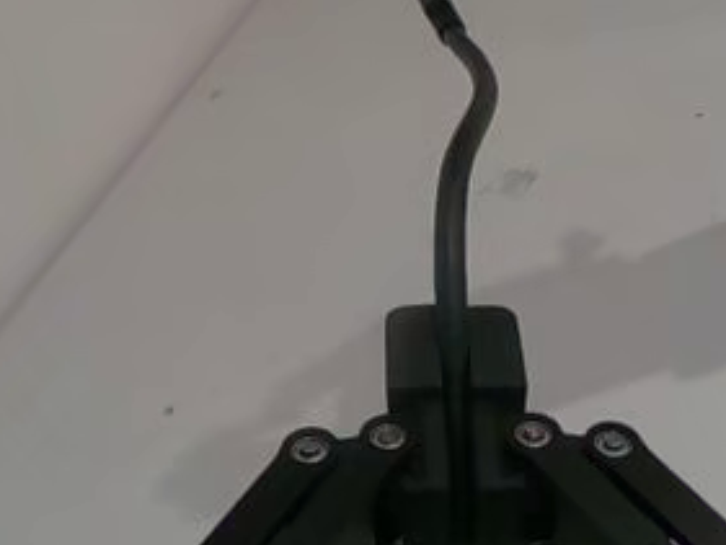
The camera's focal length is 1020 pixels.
<question>i need the depth for the spot at (616, 34)
(in mm)</question>
<answer>about 577 millimetres</answer>
<question>between the spot at (680, 184) and the spot at (595, 9) which is further from camera</question>
<answer>the spot at (595, 9)</answer>
<question>Work out how far the spot at (383, 257) is from the camera's viewpoint. (in mm)</question>
<answer>about 535 millimetres</answer>
<question>The spot at (130, 161) is how far from the camera (mm)?</question>
<answer>about 751 millimetres</answer>
<question>Checking: how far is the spot at (21, 205) from my camera right now (mm)?</question>
<answer>about 663 millimetres</answer>
<question>Measure the spot at (34, 40) to the spot at (595, 9), straight line. (in mm)</question>
<answer>about 367 millimetres</answer>
